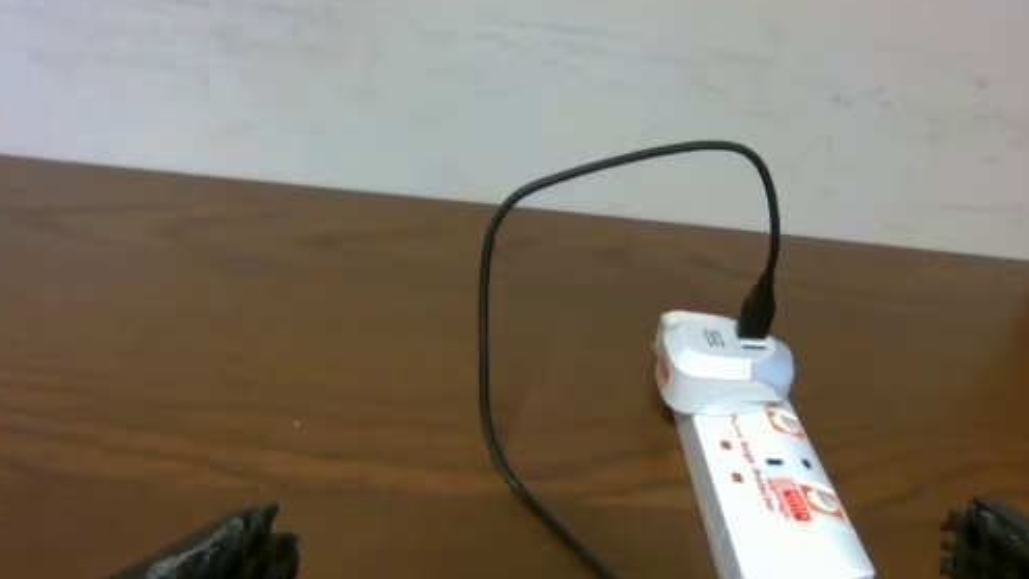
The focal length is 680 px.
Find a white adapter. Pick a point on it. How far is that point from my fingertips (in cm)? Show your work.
Where the fingertips would meet: pixel (600, 569), depth ≈ 9.5 cm
White adapter: pixel (720, 374), depth ≈ 35.5 cm
Ahead = object depth − fingertip depth = 35.5 − 9.5 = 26.0 cm
Right of the fingertips ≈ 6.3 cm
Down from the fingertips ≈ -0.7 cm
Total distance = √(ahead² + right² + down²) = √(26.0² + 6.3² + (-0.7)²) = 26.8 cm
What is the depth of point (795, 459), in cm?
32.0
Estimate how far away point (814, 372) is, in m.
0.449
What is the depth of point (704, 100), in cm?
57.6
